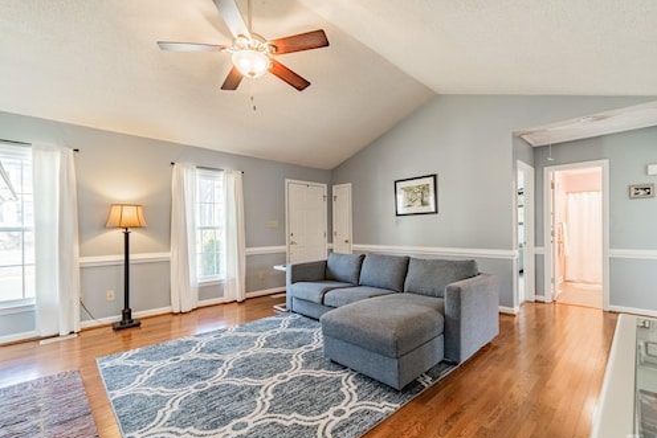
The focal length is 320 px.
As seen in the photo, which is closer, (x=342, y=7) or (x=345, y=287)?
(x=342, y=7)

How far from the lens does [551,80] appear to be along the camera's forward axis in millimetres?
3071

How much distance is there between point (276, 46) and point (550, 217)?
444cm

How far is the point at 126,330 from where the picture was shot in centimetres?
372

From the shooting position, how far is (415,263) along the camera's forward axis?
3.44 m

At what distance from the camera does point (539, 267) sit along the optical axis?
4556 millimetres

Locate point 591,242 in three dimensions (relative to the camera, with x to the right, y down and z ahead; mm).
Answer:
(5020, 457, 5866)

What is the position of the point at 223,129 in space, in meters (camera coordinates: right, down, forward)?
(-1.41, -1.21, 4.39)

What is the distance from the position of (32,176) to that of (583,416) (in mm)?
5210

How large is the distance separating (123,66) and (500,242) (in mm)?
4534

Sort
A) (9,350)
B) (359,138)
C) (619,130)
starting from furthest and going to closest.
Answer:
(359,138) → (619,130) → (9,350)

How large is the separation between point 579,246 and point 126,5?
301 inches

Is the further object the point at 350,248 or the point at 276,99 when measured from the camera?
the point at 350,248

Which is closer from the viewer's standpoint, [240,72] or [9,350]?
[240,72]

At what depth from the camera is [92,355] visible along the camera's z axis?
301 cm

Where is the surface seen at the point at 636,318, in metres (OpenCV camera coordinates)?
(1.63, 0.53, 1.61)

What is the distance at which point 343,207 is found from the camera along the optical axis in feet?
20.3

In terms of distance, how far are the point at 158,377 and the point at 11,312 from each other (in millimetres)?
2168

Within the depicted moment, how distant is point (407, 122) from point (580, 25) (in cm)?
302

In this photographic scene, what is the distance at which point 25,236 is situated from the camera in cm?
352

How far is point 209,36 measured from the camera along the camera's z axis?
2.96 metres

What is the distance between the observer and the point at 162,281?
4.37 m

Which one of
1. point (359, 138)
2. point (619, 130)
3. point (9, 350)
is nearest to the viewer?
point (9, 350)
